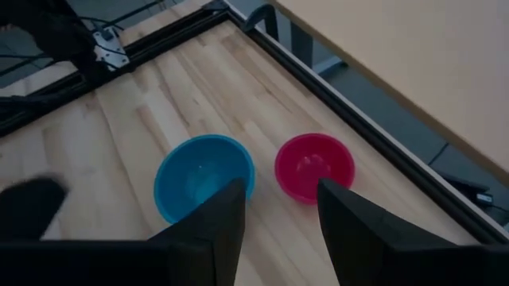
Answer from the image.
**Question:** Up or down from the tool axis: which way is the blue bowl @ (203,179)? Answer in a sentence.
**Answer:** It's down in the gripper's frame.

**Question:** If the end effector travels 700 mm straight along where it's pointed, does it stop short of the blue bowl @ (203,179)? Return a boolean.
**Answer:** False

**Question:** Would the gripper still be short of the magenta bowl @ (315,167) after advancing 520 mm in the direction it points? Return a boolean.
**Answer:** False

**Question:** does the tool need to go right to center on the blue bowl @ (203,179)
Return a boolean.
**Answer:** False

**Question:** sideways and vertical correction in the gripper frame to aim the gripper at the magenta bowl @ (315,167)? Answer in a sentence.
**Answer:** You'd move 86 mm right and 126 mm down.

